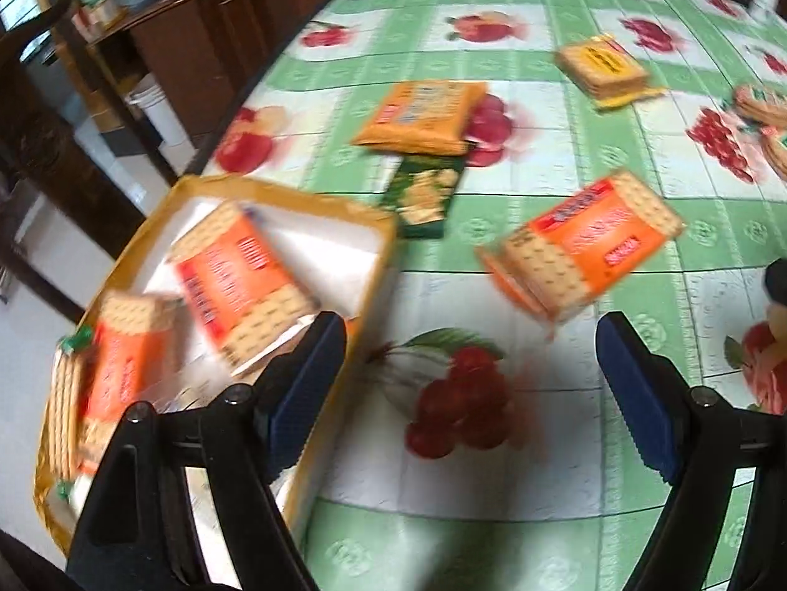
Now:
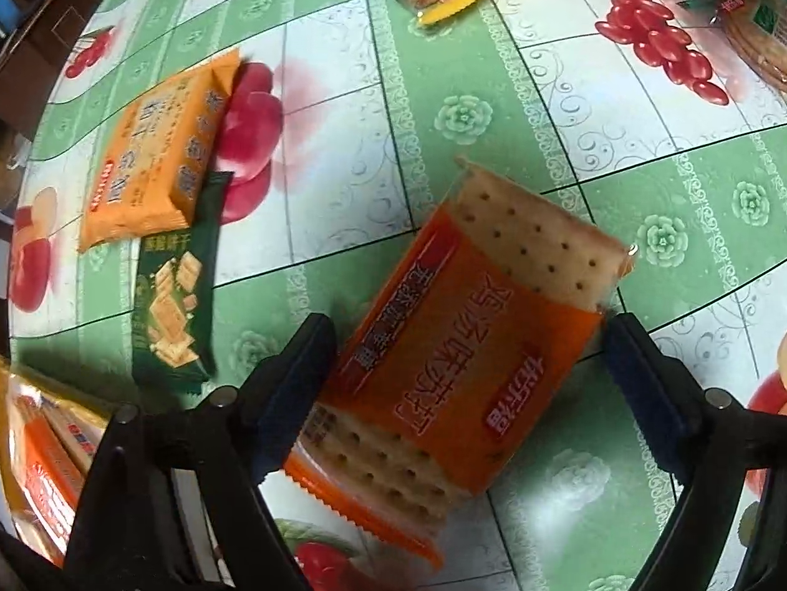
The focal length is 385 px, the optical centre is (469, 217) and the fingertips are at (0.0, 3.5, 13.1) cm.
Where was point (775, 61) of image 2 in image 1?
out of view
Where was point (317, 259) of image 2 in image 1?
[527, 196]
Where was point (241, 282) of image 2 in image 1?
[476, 195]
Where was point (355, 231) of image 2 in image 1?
[551, 189]
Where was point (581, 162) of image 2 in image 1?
[667, 190]
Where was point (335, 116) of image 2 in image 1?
[544, 137]
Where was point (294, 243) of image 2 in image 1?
[514, 185]
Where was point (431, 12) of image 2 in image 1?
[601, 102]
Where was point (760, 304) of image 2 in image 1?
[756, 280]
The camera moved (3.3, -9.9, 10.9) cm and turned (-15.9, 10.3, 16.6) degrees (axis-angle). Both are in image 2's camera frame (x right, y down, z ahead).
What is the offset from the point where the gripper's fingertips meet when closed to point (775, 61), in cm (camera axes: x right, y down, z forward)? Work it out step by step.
Match in image 1: out of view, so can't triangulate
Depth ~ 13.6 cm
Right of the camera ~ 15.5 cm
Down from the camera ~ -7.9 cm
Offset = (right, down, depth) - fingertips = (15.5, -7.9, 13.6) - (0.0, 3.5, 13.1) = (15.5, -11.4, 0.5) cm
Would the fingertips close on that exact spot? no
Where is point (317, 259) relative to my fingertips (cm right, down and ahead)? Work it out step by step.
Match in image 1: (527, 196)
Lens distortion: small
With the camera's turn undone = (527, 196) rotated by (15.9, -10.3, -16.6) degrees = (434, 80)
Parallax in y = 80 - 259 = -179 px
Pixels from centre = 80 - 217 = -137 px
Depth = (focal length * move down - pixels from centre * move ahead) / parallax = (385 * (-9.9) - (-137) * 10.9) / (-179) = (-3811.5 - (-1493.3)) / (-179) = -2318.2 / (-179) = 13.0 cm
Right of the camera ~ -5.5 cm
Down from the camera ~ 1.5 cm
Offset = (right, down, depth) - fingertips = (-5.5, 1.5, 13.0) - (0.0, 3.5, 13.1) = (-5.5, -2.0, -0.1) cm
Would the fingertips close on that exact spot? no
